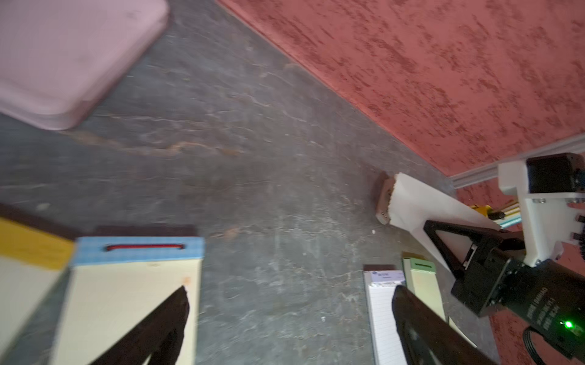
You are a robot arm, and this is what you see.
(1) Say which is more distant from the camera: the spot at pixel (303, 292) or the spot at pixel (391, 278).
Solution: It would be the spot at pixel (391, 278).
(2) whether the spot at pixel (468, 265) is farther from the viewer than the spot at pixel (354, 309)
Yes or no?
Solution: no
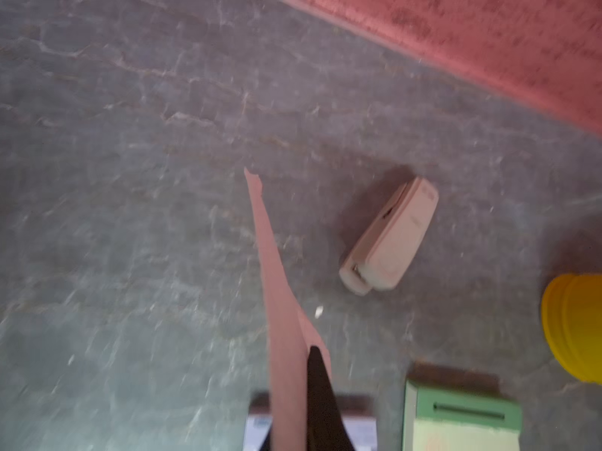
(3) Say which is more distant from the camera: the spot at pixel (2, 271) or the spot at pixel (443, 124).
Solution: It would be the spot at pixel (443, 124).
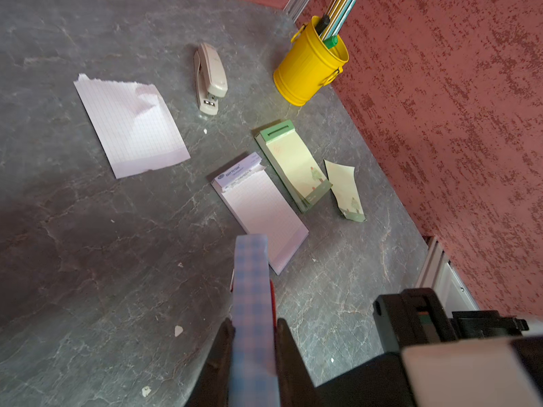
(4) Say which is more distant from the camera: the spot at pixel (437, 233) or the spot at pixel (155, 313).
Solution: It would be the spot at pixel (437, 233).
